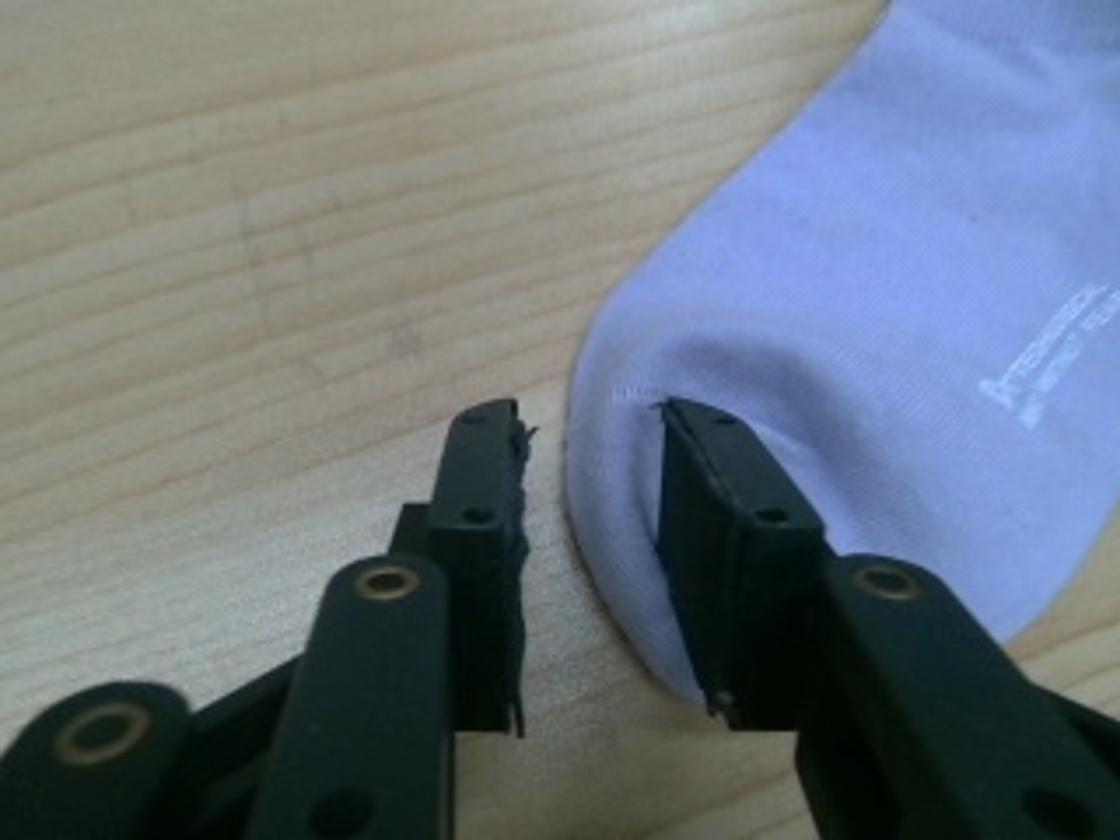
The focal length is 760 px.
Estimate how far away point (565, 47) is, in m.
0.15
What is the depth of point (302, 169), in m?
0.14
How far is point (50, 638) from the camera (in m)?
0.10
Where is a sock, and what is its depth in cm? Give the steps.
Pixel: (950, 288)
Endpoints: (748, 165), (1109, 513)
Size in the image = √((1109 − 748)² + (513 − 165)²) = 501 px
Actual size ≈ 8.3 cm
Depth = focal length × actual size ÷ size in the image = 760 × 8.3 ÷ 501 = 12.6 cm
